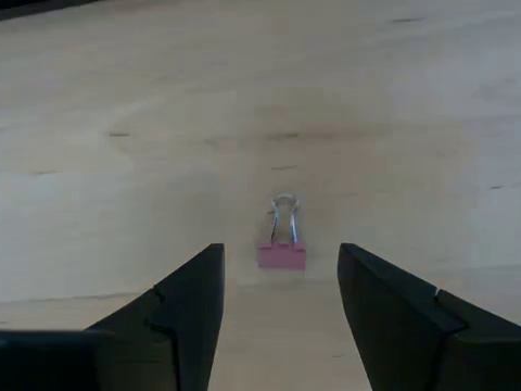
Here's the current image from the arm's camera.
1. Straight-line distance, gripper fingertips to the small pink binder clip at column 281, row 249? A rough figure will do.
1 centimetre
